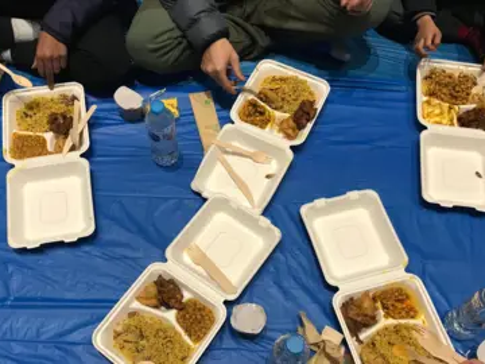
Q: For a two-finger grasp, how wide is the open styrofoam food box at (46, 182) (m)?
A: Close to 0.2 m.
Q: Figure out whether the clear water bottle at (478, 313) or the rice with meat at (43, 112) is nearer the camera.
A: The clear water bottle, I think.
